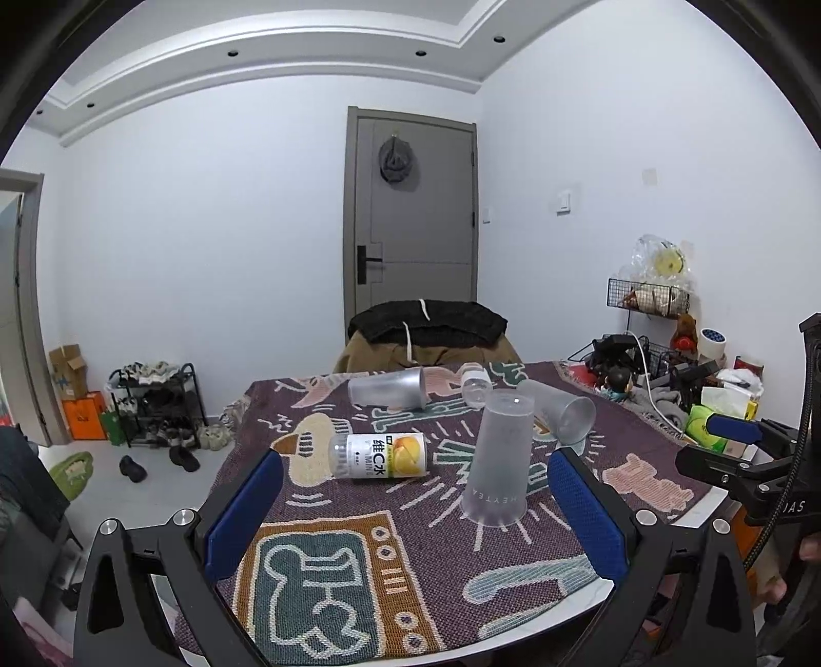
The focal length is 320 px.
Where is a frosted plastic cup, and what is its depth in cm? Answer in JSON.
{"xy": [494, 498], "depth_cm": 32.4}
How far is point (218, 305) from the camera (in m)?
1.65
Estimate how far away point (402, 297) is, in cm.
198.0
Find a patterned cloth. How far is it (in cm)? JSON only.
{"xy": [354, 570], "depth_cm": 26.3}
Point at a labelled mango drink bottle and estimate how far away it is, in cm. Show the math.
Location: (360, 454)
Endpoints: (329, 457), (426, 455)
Size in pixels = sqrt((426 - 329)**2 + (457 - 455)**2) = 97 px
Real size ~ 12.8 cm
Depth = focal length * real size / size in pixels = 320 * 12.8 / 97 = 42.2 cm
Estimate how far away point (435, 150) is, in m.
1.76
